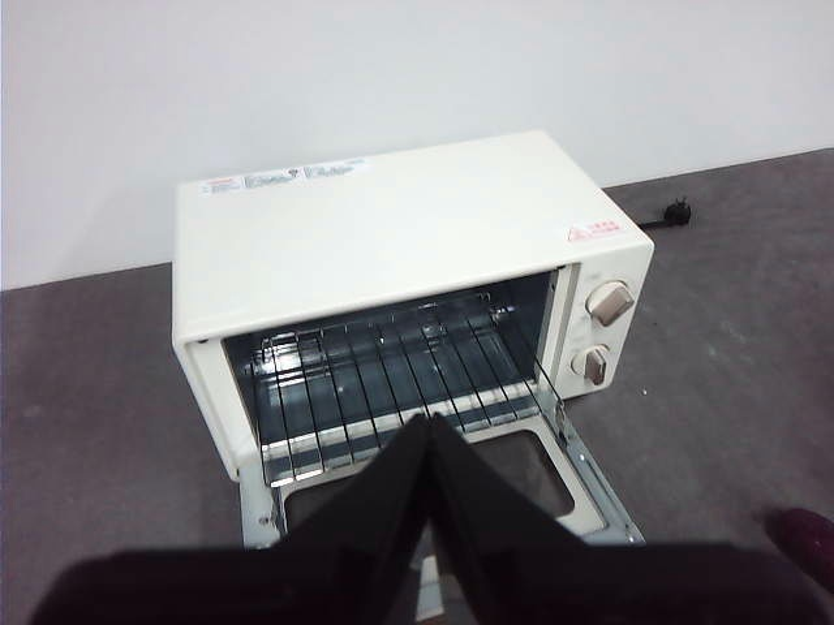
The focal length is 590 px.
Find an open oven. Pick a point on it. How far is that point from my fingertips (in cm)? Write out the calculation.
Where the fingertips would meet: pixel (431, 455), depth ~ 12.3 cm
Open oven: pixel (392, 220), depth ~ 47.9 cm
Forward = object depth - fingertip depth = 47.9 - 12.3 = 35.6 cm
Right of the fingertips ~ -2.9 cm
Down from the fingertips ~ -10.5 cm
Straight-line distance = sqrt(forward**2 + right**2 + down**2) = sqrt(35.6**2 + (-2.9)**2 + (-10.5)**2) = 37.2 cm
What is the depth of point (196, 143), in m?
0.695
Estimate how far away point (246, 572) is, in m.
0.054
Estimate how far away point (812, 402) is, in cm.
59.8
